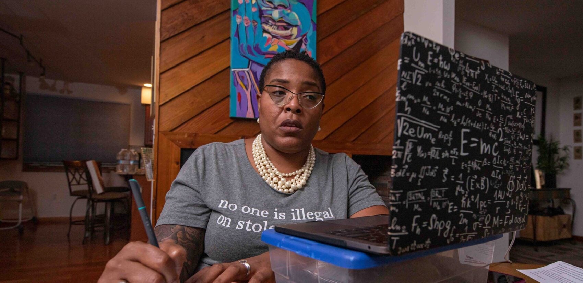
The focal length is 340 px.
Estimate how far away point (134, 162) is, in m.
4.766
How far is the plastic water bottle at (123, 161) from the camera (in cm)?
469.9
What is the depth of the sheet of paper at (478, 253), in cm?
53.5
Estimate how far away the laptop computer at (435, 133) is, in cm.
42.8
